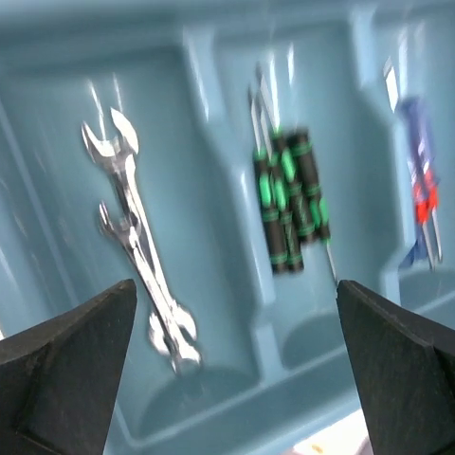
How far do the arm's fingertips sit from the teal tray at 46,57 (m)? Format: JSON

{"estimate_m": 0.156}

